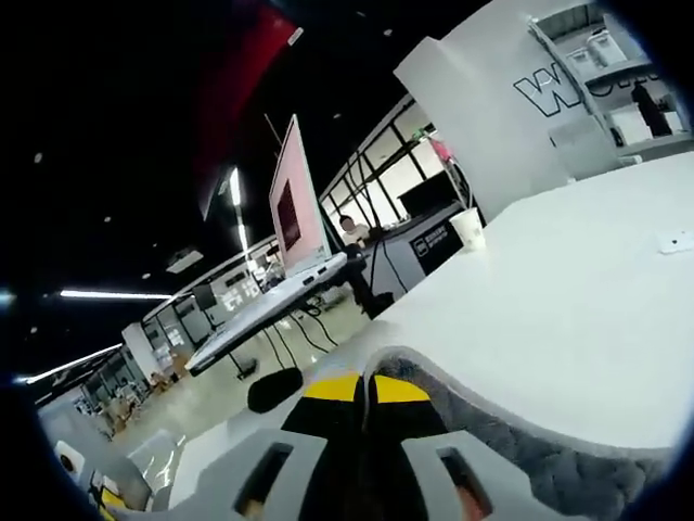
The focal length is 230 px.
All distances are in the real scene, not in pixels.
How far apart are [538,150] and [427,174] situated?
201.4 cm

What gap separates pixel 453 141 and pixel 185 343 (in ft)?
25.65

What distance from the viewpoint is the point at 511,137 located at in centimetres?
159.9

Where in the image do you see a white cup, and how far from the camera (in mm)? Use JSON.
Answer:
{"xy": [468, 228], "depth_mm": 457}

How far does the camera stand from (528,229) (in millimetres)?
389

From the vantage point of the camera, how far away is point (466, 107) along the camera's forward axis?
1732mm

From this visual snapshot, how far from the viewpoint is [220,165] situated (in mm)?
389

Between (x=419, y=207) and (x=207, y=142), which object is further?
(x=419, y=207)

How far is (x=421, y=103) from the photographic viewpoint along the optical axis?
2.06 meters

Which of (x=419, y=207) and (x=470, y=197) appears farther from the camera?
(x=419, y=207)

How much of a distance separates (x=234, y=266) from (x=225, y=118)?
6.56 meters

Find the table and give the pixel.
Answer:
(564, 282)

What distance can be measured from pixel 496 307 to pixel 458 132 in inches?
97.65

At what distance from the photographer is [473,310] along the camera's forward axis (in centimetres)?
25.7

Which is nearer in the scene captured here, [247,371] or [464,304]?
[464,304]

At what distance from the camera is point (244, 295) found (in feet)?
19.42

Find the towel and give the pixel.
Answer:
[522,456]

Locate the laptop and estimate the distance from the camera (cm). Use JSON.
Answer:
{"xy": [298, 217], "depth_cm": 37.8}

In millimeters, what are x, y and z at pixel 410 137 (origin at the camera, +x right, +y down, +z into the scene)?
(792, -2172, 3185)

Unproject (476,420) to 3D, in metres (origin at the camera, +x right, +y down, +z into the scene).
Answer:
(0.077, 0.099, 0.115)

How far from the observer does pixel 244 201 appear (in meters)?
3.67
